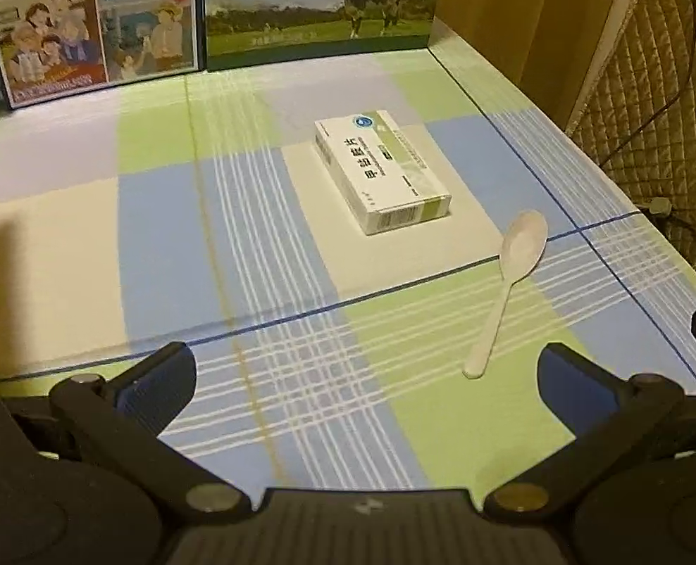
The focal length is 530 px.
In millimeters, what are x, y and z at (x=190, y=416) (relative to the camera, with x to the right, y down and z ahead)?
(-94, 82, 299)

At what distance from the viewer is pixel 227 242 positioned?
0.39 metres

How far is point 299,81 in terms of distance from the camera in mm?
531

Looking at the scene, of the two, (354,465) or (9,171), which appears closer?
(354,465)

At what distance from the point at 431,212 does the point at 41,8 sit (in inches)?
16.33

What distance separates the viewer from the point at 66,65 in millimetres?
449

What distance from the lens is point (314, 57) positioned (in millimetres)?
560

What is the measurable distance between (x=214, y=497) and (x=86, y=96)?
539 mm

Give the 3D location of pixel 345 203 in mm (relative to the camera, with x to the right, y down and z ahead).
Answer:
(-2, -64, 422)

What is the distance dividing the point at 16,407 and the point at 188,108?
1.489 feet

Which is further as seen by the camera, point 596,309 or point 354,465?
point 596,309

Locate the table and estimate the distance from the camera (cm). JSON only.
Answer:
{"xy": [160, 219], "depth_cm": 39.1}

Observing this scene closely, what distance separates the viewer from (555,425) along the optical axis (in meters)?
0.31

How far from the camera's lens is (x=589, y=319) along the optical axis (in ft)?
1.21

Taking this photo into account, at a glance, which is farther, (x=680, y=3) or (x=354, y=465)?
(x=680, y=3)

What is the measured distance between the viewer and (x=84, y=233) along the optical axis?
373 millimetres

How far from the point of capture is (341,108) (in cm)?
50.3

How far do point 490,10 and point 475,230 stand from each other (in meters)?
0.55
